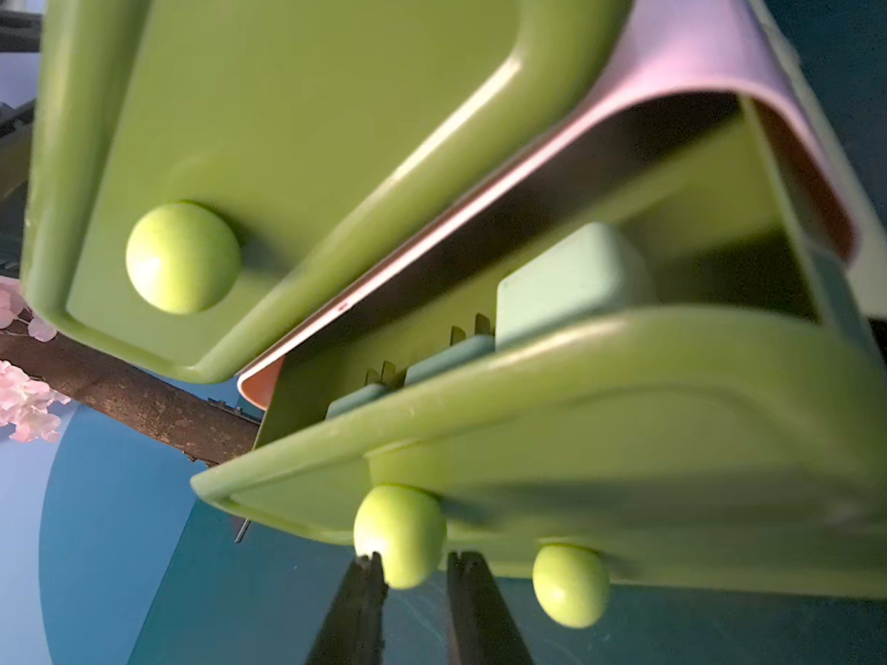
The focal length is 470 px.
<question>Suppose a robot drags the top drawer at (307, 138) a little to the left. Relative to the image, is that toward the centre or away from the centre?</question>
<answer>Away from the centre</answer>
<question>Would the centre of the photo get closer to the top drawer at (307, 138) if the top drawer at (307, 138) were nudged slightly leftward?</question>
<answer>No</answer>
